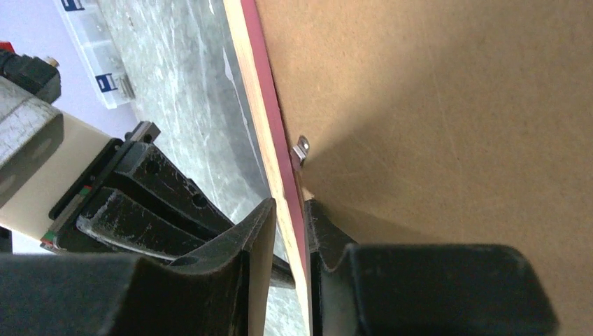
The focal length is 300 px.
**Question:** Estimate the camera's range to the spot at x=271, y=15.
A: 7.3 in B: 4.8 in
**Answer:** B

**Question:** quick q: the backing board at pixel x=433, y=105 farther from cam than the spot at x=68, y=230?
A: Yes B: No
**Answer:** B

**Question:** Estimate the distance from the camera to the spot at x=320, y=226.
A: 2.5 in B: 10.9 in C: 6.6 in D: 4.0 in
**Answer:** D

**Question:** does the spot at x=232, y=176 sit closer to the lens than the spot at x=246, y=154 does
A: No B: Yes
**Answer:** A

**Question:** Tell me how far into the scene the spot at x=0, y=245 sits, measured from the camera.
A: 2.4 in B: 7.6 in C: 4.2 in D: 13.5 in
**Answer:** B

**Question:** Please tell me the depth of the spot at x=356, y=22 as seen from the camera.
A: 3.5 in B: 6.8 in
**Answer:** A

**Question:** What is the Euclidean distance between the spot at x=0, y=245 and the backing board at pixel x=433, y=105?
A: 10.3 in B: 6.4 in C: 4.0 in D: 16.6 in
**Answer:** A

